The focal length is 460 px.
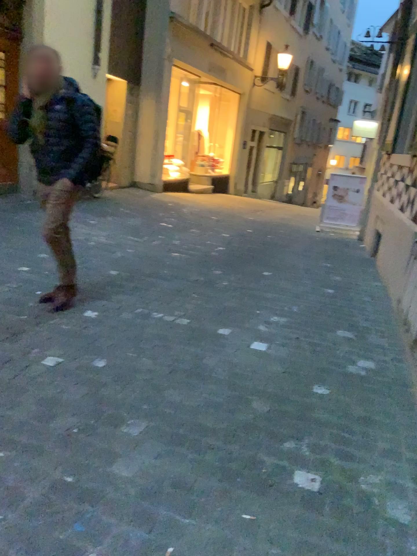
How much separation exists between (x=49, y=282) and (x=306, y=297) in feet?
7.04

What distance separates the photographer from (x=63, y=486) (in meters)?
1.66

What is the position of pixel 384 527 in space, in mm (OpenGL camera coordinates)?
(620, -898, -1622)

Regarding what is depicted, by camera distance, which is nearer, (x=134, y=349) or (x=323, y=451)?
(x=323, y=451)

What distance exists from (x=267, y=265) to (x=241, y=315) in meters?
1.60

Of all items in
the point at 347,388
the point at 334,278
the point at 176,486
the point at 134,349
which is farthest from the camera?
the point at 334,278

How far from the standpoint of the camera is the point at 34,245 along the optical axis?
4.66 meters

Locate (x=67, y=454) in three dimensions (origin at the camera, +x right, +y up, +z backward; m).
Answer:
(-0.55, -0.72, -1.83)

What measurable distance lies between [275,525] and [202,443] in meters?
0.49

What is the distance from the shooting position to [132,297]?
11.8 feet

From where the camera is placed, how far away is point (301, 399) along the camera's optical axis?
93.9 inches

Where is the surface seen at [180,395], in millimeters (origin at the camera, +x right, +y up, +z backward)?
(-138, -621, -2328)

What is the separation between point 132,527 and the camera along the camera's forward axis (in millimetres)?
1515

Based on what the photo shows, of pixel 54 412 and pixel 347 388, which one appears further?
pixel 347 388

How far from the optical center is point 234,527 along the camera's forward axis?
1.55 m

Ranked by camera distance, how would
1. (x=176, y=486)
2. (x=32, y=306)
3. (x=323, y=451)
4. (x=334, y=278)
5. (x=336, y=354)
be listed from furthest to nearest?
(x=334, y=278)
(x=32, y=306)
(x=336, y=354)
(x=323, y=451)
(x=176, y=486)

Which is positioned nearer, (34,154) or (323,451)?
(323,451)

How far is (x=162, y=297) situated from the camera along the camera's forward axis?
366 centimetres

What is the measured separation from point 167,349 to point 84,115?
1599 mm

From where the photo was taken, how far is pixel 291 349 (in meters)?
2.96

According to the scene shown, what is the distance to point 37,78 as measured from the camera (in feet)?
9.48

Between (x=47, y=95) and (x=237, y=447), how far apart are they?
7.83 ft

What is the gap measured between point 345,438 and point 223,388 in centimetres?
65
